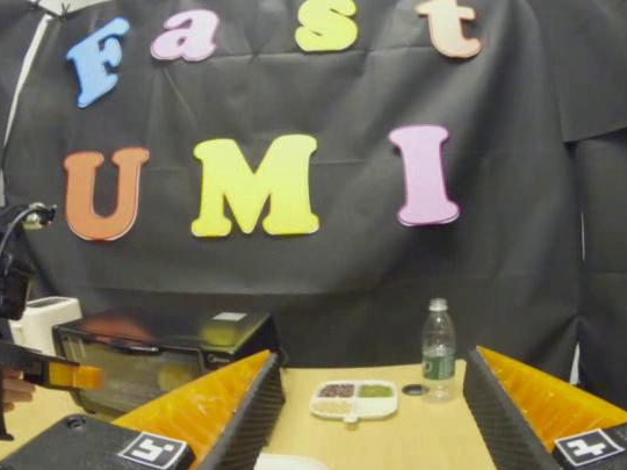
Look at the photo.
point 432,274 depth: 95 cm
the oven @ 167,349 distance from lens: 49 cm
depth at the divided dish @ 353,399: 65 cm
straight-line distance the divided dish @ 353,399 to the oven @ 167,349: 37 cm
